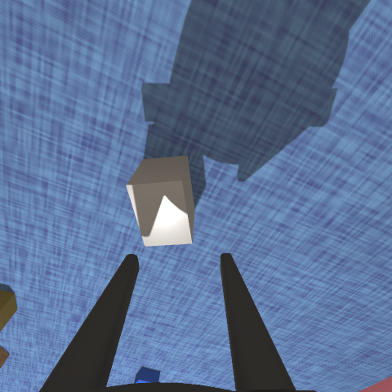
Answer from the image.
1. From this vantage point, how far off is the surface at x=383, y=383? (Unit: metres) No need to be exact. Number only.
0.30
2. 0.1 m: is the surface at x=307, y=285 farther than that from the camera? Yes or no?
Yes.
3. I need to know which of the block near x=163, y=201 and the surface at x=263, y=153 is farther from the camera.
surface at x=263, y=153
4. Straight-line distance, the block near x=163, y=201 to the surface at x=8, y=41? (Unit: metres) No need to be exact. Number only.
0.12
